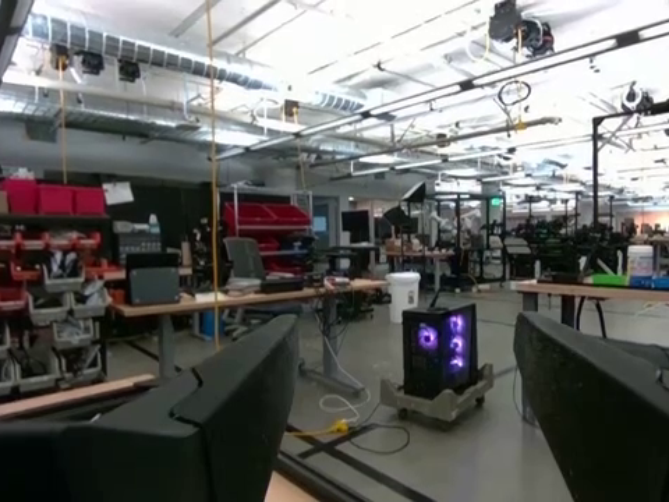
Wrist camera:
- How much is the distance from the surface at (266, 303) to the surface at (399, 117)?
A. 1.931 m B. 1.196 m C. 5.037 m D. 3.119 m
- D
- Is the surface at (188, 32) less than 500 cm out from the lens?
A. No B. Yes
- B
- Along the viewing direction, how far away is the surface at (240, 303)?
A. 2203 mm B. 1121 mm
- A
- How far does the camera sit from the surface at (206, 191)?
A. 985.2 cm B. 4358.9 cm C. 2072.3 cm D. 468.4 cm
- D
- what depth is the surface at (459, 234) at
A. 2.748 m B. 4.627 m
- B
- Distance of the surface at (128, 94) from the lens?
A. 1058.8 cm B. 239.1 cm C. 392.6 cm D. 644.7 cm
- C
